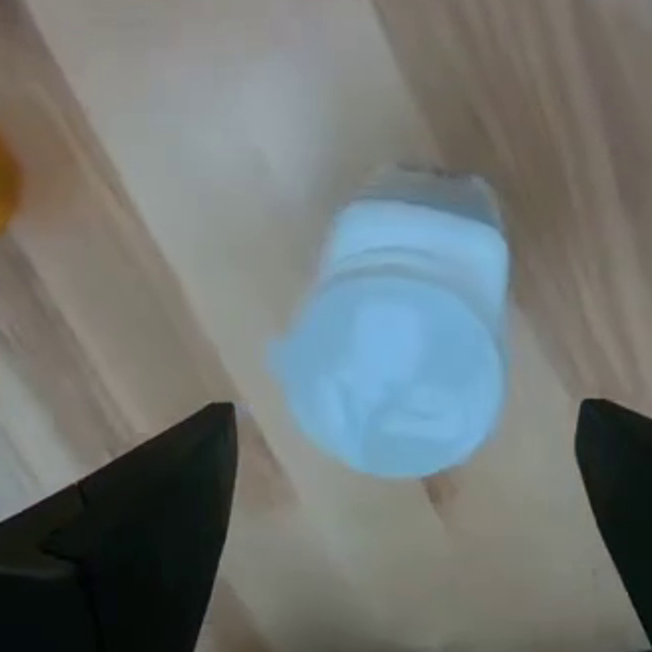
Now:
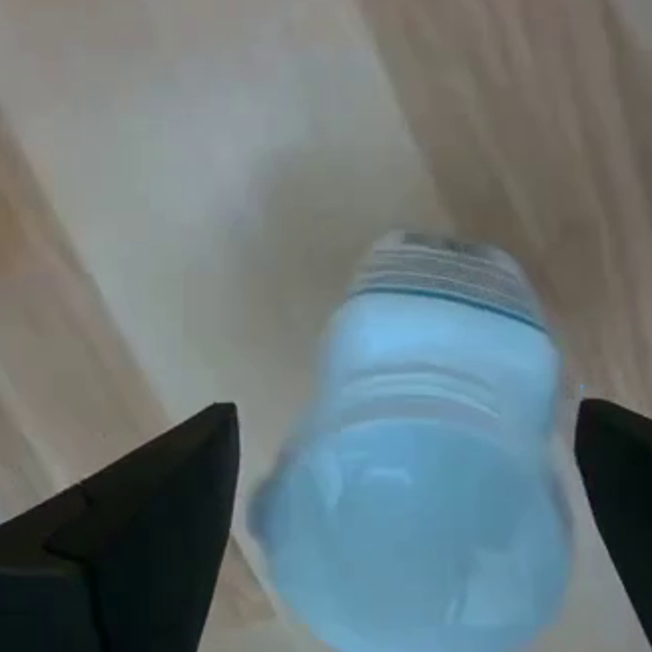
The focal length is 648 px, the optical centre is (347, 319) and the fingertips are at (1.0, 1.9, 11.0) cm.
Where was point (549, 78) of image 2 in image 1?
[520, 27]
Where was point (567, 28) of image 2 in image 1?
out of view
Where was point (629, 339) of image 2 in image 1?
[592, 252]
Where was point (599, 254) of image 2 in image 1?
[564, 177]
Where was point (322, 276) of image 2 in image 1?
[325, 203]
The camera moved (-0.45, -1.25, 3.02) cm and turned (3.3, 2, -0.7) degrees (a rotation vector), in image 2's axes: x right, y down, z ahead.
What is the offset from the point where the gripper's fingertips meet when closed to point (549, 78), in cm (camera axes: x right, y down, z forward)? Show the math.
Match in image 1: (520, 27)
Lens distortion: small
Corrected for the turn = (520, 27) rotated by (-3.3, -2, 0.7) degrees = (495, 75)
Shift in x = 495 − 549 = -54 px
Pixels from centre = 495 − 347 = 148 px
Depth = (focal length × move right − pixels from centre × move ahead) ÷ shift = (648 × (-0.45) − 148 × 3.02) ÷ (-54) = (-291.6 − 446.96) ÷ (-54) = -738.56 ÷ (-54) = 13.7 cm
Right of the camera = (x − centre x) × depth ÷ focal length = (549 − 347) × 13.7 ÷ 648 = 4.3 cm
Down from the camera = (y − centre y) × depth ÷ focal length = (78 − 319) × 13.7 ÷ 648 = -5.1 cm
Offset = (right, down, depth) − fingertips = (4.3, -5.1, 13.7) − (1.0, 1.9, 11.0) = (3.3, -7.0, 2.7) cm
Would the fingertips close on that exact spot? no
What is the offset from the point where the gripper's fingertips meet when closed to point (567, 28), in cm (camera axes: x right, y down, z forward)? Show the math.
Match in image 1: out of view, so can't triangulate
Depth ≈ 13.2 cm
Right of the camera = (x − centre x) × depth ÷ focal length = (567 − 347) × 13.2 ÷ 648 = 4.5 cm
Down from the camera = (y − centre y) × depth ÷ focal length = (28 − 319) × 13.2 ÷ 648 = -5.9 cm
Offset = (right, down, depth) − fingertips = (4.5, -5.9, 13.2) − (1.0, 1.9, 11.0) = (3.5, -7.8, 2.2) cm
Would the fingertips close on that exact spot? no
